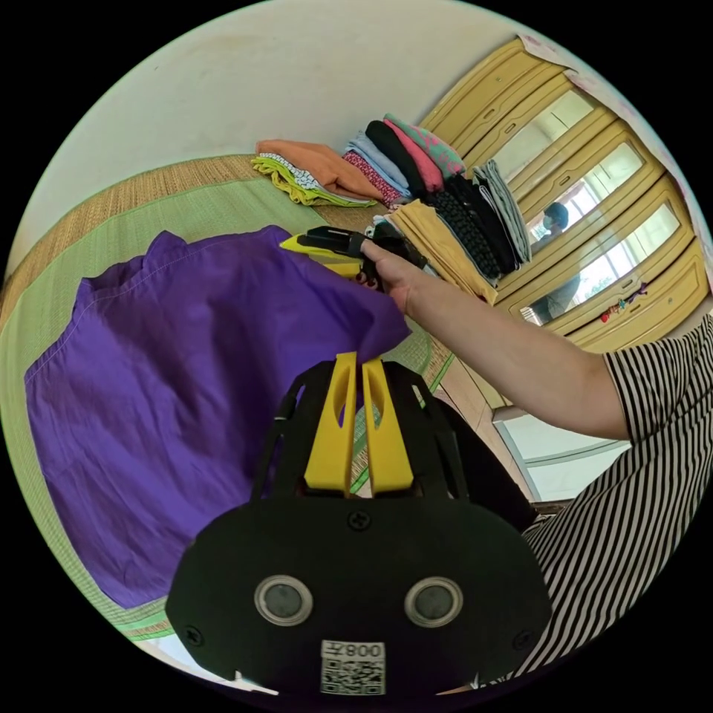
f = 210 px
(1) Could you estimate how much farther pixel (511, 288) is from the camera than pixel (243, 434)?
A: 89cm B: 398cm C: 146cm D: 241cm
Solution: A
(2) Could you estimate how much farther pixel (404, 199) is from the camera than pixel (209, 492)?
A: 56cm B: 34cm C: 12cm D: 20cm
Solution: A
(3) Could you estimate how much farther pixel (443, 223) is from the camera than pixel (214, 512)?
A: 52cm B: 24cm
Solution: A
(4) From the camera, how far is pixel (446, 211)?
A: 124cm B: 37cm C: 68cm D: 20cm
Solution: C
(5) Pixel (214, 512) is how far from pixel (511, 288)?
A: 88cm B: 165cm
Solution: B
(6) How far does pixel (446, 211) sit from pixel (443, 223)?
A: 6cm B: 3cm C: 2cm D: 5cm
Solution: A
